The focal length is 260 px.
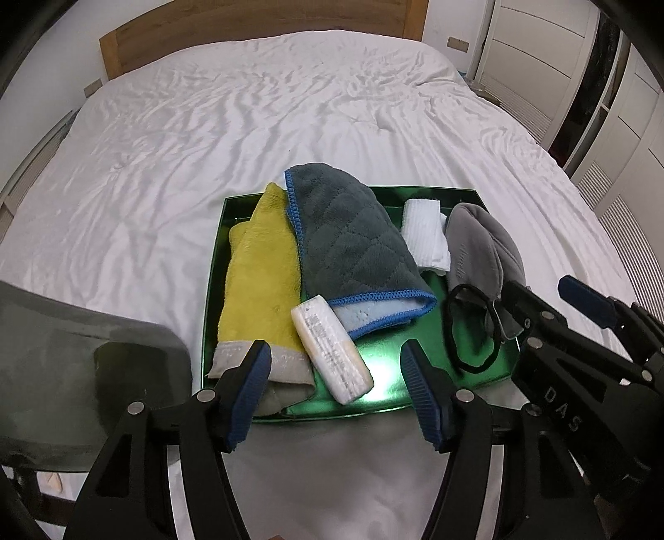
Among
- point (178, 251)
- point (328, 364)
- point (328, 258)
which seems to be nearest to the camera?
point (328, 364)

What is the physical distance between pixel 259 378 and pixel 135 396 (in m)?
0.10

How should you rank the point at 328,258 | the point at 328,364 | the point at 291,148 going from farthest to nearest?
the point at 291,148 > the point at 328,258 > the point at 328,364

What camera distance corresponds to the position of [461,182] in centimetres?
30.4

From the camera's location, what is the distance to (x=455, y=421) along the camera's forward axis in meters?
0.07

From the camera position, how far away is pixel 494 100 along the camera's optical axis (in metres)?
1.08

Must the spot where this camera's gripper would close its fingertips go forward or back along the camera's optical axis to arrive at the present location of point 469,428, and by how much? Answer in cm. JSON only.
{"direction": "back", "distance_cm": 7.3}

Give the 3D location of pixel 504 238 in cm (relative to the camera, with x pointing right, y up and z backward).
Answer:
(15.9, 3.8, -19.5)

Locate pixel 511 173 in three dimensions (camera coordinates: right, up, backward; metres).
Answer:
(0.316, 0.187, -0.340)

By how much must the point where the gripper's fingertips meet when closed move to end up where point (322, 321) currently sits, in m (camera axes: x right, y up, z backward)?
(-0.005, 0.009, -0.026)

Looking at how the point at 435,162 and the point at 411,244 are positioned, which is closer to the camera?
the point at 411,244

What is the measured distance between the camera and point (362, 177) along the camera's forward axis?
0.950ft

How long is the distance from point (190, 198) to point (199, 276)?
11.1cm

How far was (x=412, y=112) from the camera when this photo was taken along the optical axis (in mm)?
426

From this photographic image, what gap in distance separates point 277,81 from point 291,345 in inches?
25.79

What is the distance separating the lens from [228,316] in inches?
6.59

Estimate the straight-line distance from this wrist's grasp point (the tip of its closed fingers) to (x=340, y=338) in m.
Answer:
0.02

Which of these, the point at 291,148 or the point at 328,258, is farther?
the point at 291,148

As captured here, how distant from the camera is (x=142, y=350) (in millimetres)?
135

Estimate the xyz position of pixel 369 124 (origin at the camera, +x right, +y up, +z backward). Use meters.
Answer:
(0.064, 0.258, -0.367)

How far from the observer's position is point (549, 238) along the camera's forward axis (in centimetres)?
26.8

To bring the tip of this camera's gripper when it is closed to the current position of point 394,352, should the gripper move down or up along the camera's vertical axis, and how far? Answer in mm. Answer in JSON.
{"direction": "down", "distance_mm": 24}

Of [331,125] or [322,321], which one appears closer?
[322,321]

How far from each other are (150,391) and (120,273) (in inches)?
6.40

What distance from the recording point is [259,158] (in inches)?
11.85

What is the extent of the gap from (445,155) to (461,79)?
0.70 m

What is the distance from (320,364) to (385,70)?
2.777 feet
